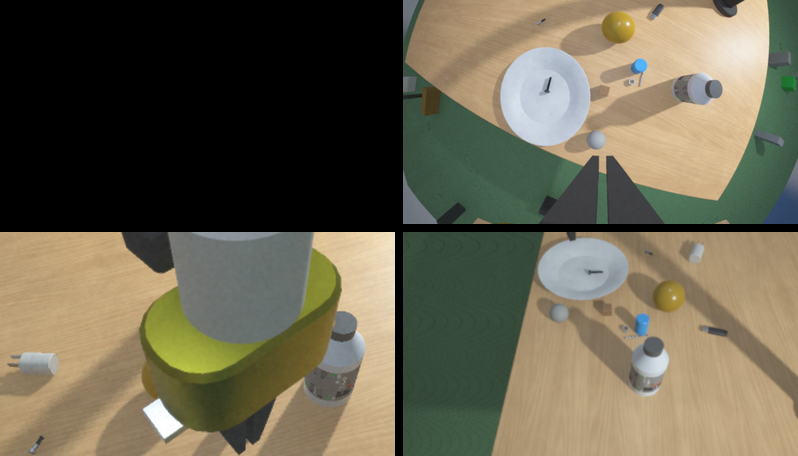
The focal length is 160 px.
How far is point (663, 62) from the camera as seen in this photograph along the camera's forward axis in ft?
1.043

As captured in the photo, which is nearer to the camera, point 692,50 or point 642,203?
point 642,203

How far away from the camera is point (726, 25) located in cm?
29.7

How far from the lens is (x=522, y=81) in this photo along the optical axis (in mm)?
324

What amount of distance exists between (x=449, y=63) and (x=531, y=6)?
0.330 m

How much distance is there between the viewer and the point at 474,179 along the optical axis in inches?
56.17

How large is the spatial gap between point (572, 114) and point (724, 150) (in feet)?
1.392

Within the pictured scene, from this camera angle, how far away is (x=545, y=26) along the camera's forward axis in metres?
0.312

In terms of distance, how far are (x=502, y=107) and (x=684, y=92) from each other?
386mm

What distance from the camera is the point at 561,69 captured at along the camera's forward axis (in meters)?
0.317

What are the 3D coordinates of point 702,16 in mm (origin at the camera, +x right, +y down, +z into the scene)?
(264, -247, 298)

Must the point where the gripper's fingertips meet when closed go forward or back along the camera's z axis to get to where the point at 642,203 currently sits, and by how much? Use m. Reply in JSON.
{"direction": "back", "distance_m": 0.067}

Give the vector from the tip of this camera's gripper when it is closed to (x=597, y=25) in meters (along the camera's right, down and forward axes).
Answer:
(-0.009, -0.232, 0.174)

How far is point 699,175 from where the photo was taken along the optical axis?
0.353 meters

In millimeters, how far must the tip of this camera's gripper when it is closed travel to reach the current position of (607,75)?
223

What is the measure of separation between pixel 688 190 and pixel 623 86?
340 mm

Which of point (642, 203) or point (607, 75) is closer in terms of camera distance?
point (642, 203)

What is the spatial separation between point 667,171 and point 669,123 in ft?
0.413

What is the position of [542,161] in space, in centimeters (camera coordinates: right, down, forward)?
(-54.0, 46.7, 135.5)

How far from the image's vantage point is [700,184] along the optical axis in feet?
1.170

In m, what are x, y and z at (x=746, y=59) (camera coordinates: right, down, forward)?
(0.432, -0.155, 0.307)

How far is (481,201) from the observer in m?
1.475

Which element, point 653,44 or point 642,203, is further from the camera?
point 653,44

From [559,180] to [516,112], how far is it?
1.249 metres

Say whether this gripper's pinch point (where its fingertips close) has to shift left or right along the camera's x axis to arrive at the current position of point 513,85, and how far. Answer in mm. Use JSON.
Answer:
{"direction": "left", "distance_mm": 200}
